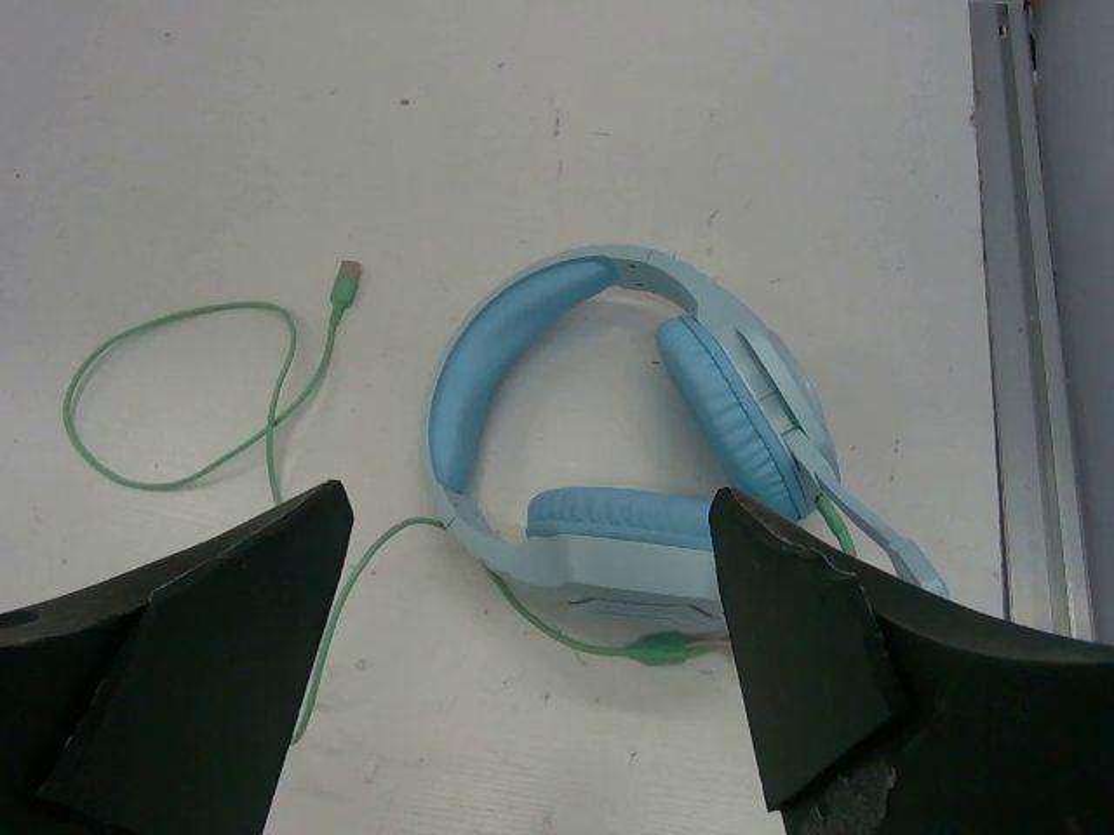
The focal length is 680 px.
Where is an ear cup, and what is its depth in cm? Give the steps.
Position in the image: (744, 442)
Endpoints: (706, 435), (757, 406)
Size in pixels = √((757 − 706)² + (435 − 406)²) = 59 px
Actual size ≈ 2.6 cm
Distance = focal length × actual size / size in pixels = 680 × 2.6 / 59 = 30.0 cm
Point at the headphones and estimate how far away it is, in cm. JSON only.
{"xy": [617, 552], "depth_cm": 27.9}
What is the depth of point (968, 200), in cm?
42.5
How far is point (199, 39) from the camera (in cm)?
51.5
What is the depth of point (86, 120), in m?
0.498
